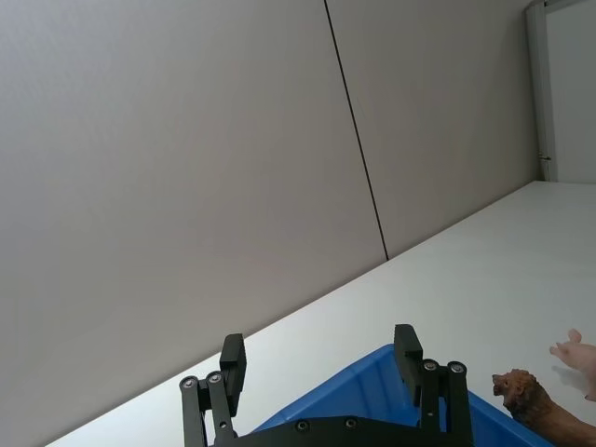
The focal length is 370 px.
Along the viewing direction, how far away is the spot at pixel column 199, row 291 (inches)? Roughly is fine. 20 in from the camera.
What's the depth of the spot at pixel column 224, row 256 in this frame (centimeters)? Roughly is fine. Estimated at 51 cm.
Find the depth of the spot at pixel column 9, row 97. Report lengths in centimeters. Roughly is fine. Around 39 cm.
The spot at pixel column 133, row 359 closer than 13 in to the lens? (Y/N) N.
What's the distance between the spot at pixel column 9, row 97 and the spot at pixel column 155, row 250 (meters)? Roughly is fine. Around 0.23 m.
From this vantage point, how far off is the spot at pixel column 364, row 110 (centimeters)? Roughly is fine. I'd say 58 cm.
